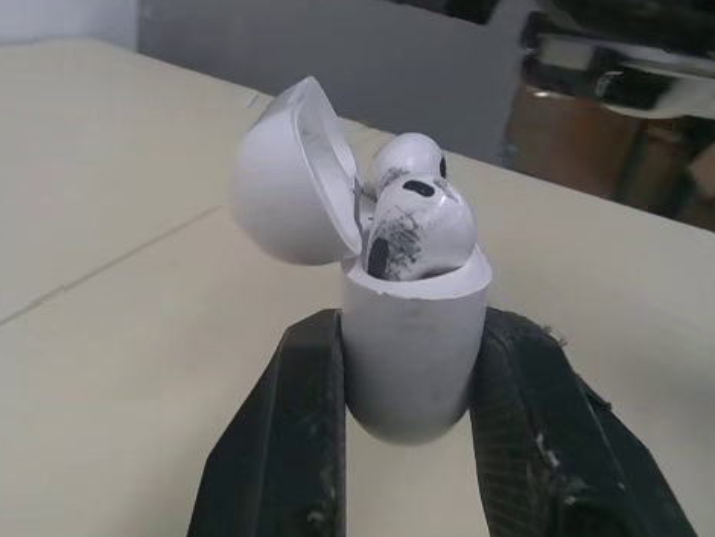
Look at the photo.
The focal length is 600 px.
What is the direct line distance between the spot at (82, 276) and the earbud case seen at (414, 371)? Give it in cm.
27.9 cm
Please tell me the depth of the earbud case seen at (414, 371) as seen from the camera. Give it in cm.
7.7 cm
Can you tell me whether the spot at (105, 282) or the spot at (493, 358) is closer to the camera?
the spot at (493, 358)
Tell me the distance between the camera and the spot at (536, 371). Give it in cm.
7.2 cm
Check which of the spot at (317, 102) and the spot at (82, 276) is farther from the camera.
the spot at (82, 276)
